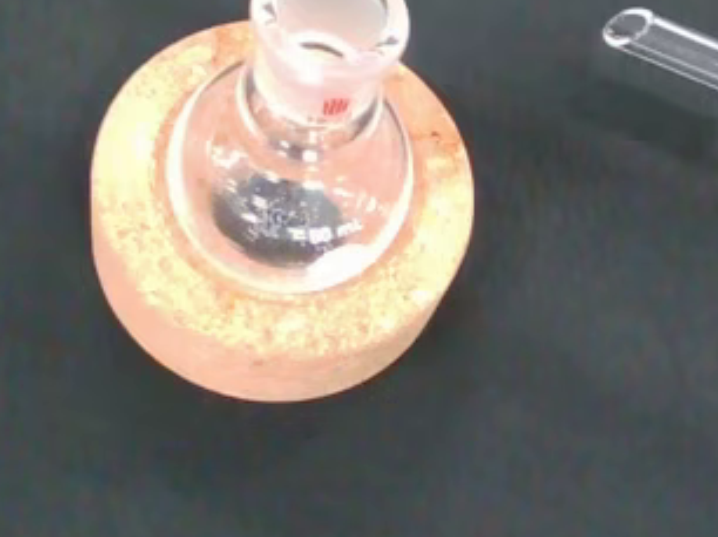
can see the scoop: No.
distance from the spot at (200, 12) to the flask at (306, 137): 91 millimetres.
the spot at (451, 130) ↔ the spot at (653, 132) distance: 68 millimetres.
